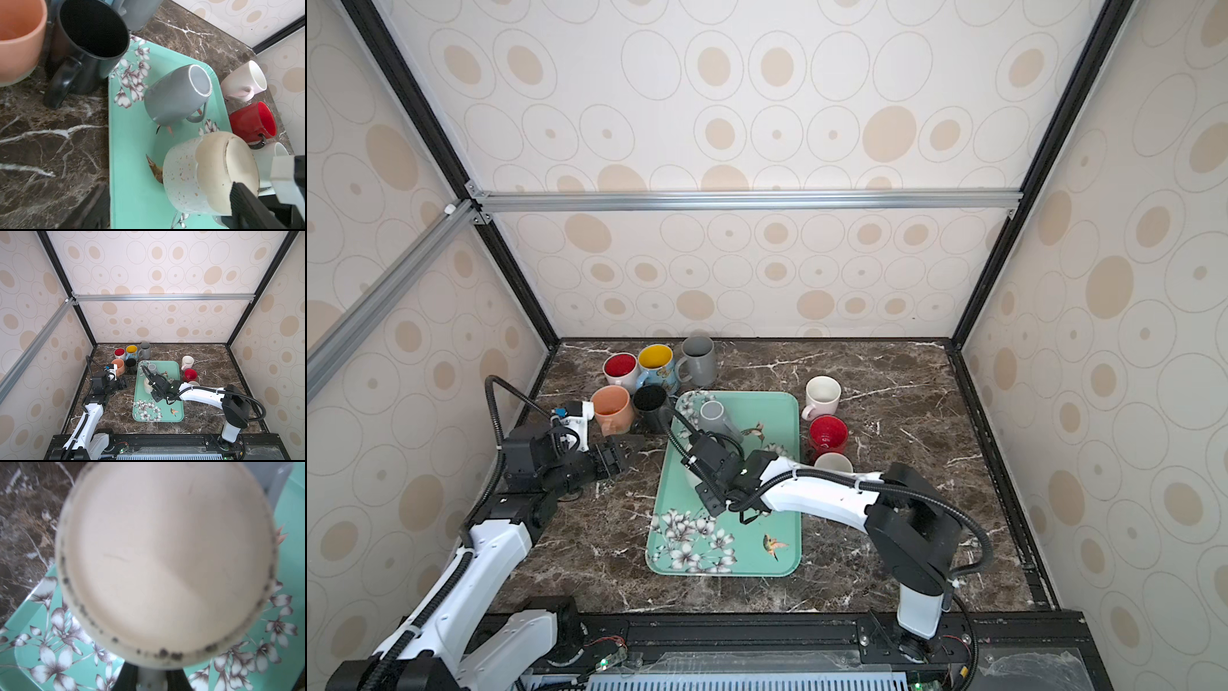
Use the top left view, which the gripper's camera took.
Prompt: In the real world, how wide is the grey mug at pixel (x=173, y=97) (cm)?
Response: I'd say 7.7 centimetres.

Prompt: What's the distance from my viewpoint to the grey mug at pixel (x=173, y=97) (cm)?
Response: Its depth is about 26.2 centimetres.

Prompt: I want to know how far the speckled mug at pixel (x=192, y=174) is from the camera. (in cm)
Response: Estimated at 19.7 centimetres.

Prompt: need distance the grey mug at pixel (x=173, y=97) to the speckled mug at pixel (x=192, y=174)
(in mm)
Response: Somewhere around 106 millimetres.

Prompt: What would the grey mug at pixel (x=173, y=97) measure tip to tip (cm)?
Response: My estimate is 11.8 centimetres.

